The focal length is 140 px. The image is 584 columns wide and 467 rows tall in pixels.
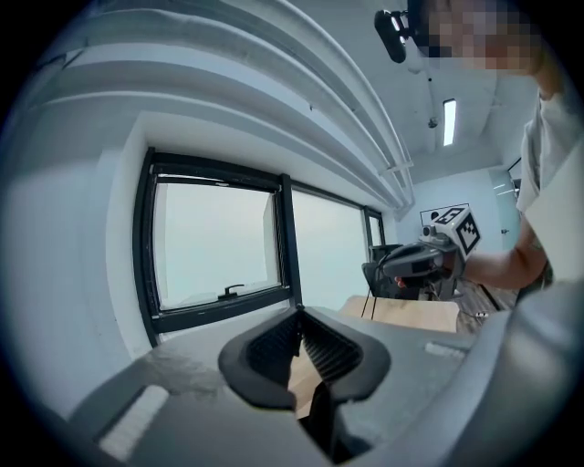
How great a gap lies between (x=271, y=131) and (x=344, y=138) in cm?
62.7

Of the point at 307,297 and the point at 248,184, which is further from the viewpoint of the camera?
the point at 307,297

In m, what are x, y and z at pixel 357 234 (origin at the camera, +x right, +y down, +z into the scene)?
(0.920, -0.018, 1.930)

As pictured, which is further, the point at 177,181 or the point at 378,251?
the point at 378,251

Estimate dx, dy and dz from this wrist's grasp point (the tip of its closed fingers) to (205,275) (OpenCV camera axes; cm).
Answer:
(-52.4, 17.2, 59.0)

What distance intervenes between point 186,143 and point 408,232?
13.441 feet

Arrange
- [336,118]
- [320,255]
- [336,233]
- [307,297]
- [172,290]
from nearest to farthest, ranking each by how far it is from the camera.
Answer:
[172,290], [336,118], [307,297], [320,255], [336,233]

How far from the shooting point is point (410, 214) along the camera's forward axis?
109.83 inches

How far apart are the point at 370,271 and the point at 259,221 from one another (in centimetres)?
99.9

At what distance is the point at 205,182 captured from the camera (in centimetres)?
69.4

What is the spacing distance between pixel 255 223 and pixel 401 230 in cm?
358.3

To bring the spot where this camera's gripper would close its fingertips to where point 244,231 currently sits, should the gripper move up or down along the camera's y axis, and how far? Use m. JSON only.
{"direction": "up", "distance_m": 0.086}

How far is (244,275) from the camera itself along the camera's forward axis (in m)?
0.85

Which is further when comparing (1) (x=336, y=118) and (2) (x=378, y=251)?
(2) (x=378, y=251)

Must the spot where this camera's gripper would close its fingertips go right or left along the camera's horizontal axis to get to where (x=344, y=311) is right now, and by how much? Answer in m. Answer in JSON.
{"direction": "right", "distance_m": 0.328}

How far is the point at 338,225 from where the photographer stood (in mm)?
1606

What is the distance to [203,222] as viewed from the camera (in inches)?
28.40

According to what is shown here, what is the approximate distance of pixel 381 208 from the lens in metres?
2.36

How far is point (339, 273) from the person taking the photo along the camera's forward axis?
150.4 centimetres

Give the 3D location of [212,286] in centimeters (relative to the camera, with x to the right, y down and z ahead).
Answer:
(-48.8, 30.0, 71.4)

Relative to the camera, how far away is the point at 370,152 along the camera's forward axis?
3.479 feet

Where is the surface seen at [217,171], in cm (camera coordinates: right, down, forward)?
(-47.1, -39.8, 72.9)

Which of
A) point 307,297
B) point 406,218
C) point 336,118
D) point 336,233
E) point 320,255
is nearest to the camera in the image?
point 336,118

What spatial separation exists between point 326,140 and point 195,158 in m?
0.96

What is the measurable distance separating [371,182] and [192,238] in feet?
7.00

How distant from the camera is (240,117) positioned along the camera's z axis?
0.56 meters

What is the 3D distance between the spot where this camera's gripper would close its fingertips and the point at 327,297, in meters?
1.36
